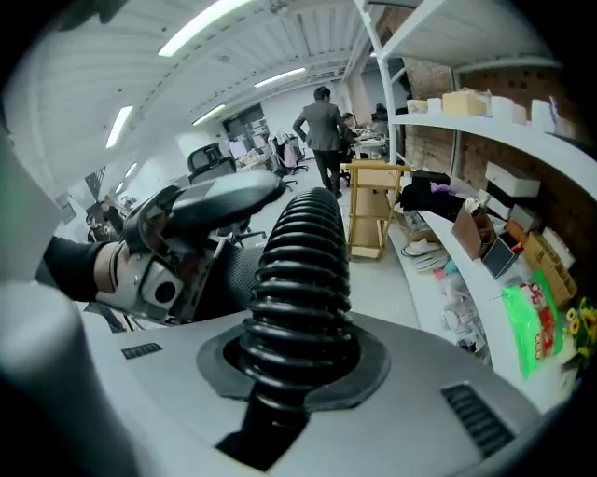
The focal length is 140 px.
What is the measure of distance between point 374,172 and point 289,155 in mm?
2093

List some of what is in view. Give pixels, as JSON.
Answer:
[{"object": "hose", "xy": [301, 279]}]

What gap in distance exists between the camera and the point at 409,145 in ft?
4.431

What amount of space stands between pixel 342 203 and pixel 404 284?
137.1 centimetres

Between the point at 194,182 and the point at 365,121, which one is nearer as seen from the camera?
the point at 194,182

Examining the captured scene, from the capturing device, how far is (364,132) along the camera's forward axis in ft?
6.516

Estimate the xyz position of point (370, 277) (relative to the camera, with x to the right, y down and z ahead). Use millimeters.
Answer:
(580, 320, 1000)

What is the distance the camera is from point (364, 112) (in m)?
2.466

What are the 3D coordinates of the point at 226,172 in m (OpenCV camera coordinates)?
(-0.638, -0.579, 1.156)

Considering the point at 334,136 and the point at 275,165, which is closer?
the point at 334,136

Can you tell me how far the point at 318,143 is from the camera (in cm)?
170.4

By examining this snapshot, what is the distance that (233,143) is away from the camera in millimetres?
2515

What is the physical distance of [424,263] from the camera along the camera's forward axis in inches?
27.82

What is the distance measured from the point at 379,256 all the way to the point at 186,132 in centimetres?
547.9

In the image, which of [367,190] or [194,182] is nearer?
[194,182]

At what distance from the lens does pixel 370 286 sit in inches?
37.19

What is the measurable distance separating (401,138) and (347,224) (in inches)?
43.95

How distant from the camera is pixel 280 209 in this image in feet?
7.617
